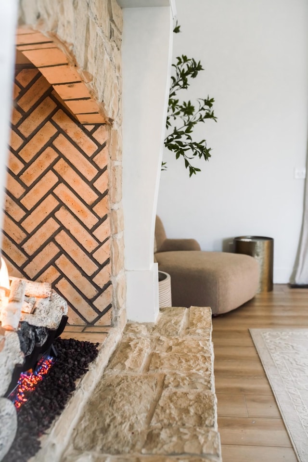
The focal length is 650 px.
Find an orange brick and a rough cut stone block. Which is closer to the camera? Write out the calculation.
Orange brick: at (75, 303), depth ≈ 247.3 cm
Rough cut stone block: at (116, 414), depth ≈ 200.5 cm
Compare the depths: 200.5 < 247.3
Closer to the camera: rough cut stone block
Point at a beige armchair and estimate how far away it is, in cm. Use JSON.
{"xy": [205, 274], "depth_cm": 391.6}
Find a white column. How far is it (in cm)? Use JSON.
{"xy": [144, 147], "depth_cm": 255.9}
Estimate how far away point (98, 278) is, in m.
2.455
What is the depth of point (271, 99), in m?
4.809
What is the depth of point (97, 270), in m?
2.452
